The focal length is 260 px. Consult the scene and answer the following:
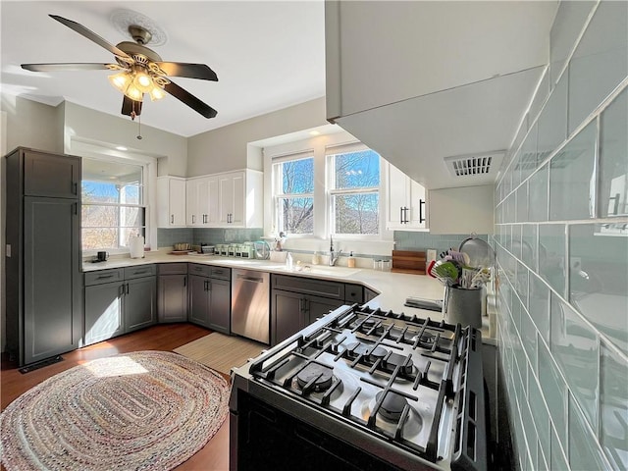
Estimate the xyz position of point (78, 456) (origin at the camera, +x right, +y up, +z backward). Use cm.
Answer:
(-139, -130, -155)

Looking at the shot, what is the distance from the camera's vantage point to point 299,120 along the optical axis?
312 centimetres

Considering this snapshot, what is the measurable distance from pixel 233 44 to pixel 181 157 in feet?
8.63

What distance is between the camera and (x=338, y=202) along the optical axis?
325 centimetres

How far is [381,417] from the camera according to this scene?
25.5 inches

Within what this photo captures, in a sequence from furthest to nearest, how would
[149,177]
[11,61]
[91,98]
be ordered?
[149,177], [91,98], [11,61]

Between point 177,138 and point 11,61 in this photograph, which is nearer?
point 11,61

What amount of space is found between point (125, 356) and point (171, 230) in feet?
7.12

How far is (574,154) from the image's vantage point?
0.31 metres

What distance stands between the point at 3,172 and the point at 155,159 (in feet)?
5.50

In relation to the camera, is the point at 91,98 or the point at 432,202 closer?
the point at 432,202

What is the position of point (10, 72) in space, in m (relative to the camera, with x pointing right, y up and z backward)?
(-2.87, 1.54, -2.48)

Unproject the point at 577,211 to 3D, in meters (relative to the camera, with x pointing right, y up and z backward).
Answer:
(0.31, 0.03, -0.30)

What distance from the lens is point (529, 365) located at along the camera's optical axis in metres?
0.54

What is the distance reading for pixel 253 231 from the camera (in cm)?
398

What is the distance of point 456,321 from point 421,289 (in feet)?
2.58

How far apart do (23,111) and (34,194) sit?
1.18 meters

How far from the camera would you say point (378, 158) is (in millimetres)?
2930

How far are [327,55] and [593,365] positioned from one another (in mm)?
607

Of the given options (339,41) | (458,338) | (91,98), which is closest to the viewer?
(339,41)

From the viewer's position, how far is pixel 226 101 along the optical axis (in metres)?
3.10

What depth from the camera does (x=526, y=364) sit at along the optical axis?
57 cm

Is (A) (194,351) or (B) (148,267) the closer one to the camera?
(A) (194,351)
